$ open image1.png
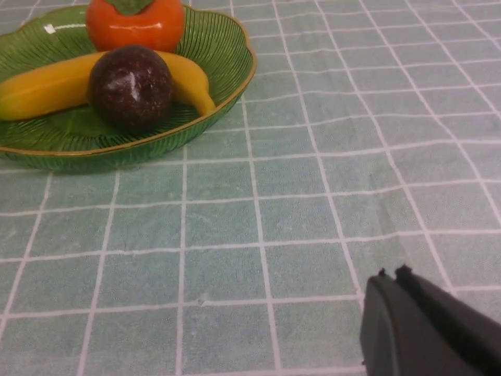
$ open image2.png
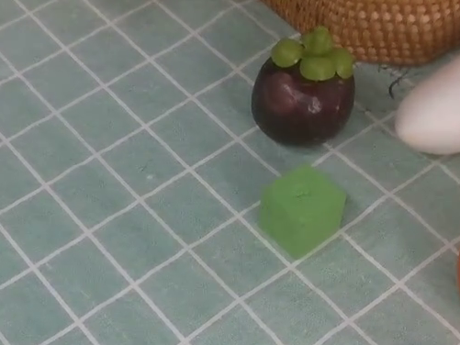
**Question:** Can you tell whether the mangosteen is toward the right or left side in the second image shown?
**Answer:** right

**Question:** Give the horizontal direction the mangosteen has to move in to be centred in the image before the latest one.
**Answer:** right

